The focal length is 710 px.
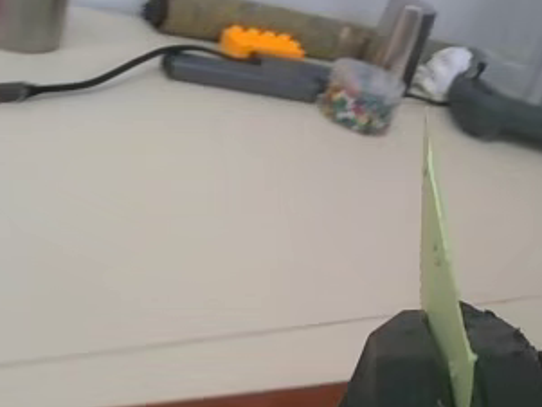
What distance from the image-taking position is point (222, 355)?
0.294m

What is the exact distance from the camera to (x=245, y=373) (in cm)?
28.8

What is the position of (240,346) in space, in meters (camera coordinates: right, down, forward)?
(-0.012, 0.061, 0.303)

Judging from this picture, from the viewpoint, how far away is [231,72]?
0.597m

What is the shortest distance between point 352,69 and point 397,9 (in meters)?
0.149

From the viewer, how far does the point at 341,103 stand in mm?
602

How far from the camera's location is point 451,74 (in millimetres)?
764

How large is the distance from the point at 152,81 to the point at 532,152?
0.386 m

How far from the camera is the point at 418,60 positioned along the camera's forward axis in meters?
0.747

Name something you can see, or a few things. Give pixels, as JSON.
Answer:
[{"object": "note", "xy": [434, 258]}]

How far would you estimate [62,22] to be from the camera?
1.818 feet

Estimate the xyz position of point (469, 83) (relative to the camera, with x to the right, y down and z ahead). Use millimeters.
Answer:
(201, -122, 717)

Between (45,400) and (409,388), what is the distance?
0.206 m

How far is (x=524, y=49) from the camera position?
0.806 m
